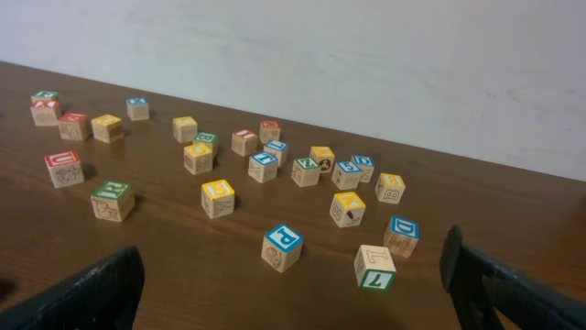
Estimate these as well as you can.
**Question:** A bar sliding in from the right side of the image would reach which one last, the cube at (113, 197) or the block at (284, 239)?
**Answer:** the cube

**Question:** Suppose wrapping paper unrolled sideways across the frame reached the block at (284, 239) first and the cube at (113, 197) second. Which edge, left or right, did it start at?
**Answer:** right

